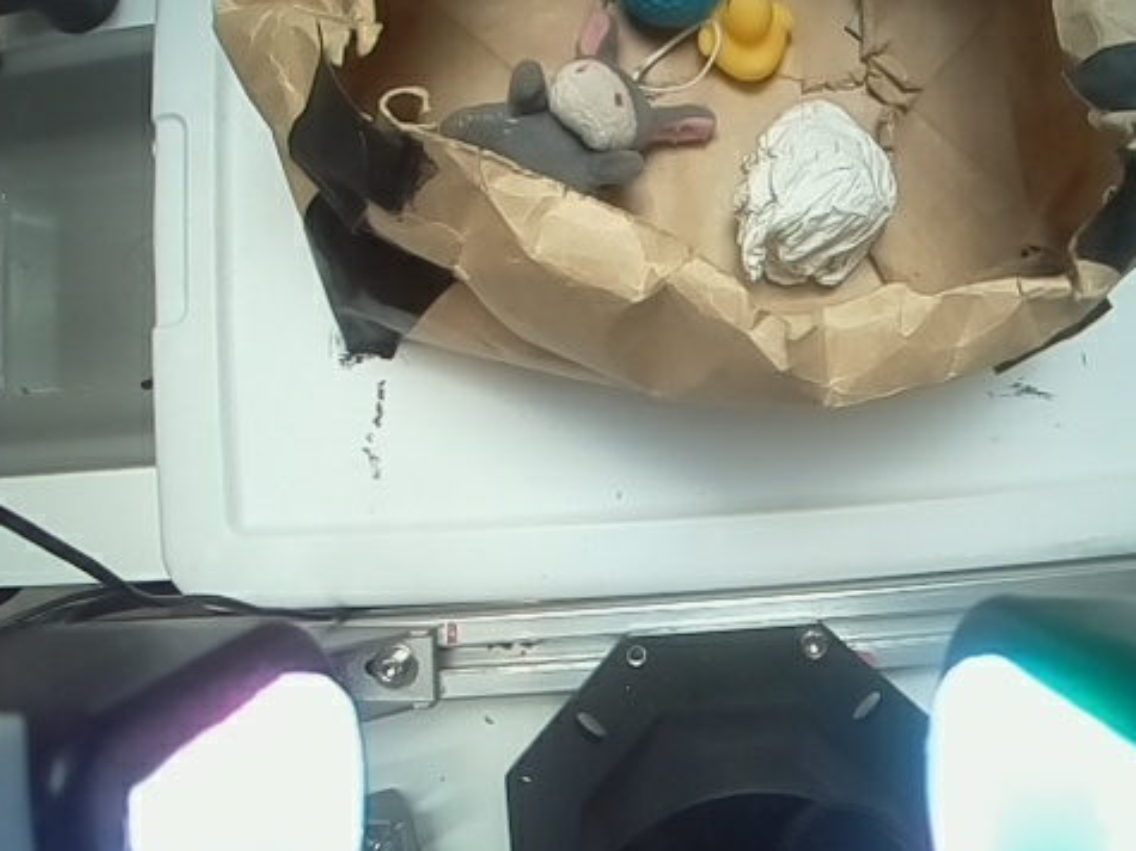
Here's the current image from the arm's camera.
Listing the grey bunny and the yellow duck by position from left to right, someone accidentally reversed the order. Which ended up last, the yellow duck or the grey bunny?
The grey bunny.
If you stood behind the camera looking the way it points, which hand would be on the side of the yellow duck: right or left?
Right.
